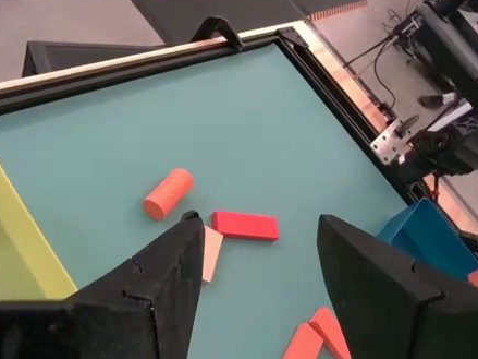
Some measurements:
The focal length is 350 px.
| the red bar separation from fingertips (metres) | 0.330 |
| the salmon cylinder offset left or right of the fingertips (metres; use signs: + is right) | -0.079 |
| forward reach from the gripper tips to the salmon cylinder (metres) | 0.263 |
